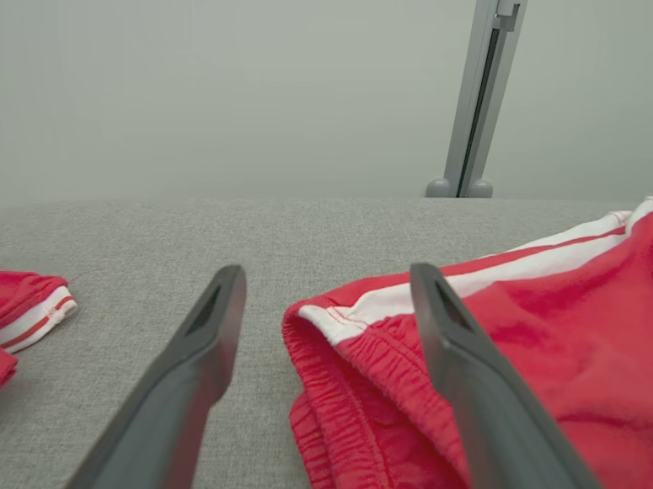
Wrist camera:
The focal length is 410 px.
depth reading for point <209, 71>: 60.7 cm
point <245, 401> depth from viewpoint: 18.7 cm
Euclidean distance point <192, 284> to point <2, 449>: 11.9 cm
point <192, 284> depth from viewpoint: 25.9 cm
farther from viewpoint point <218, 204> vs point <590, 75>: point <590, 75>
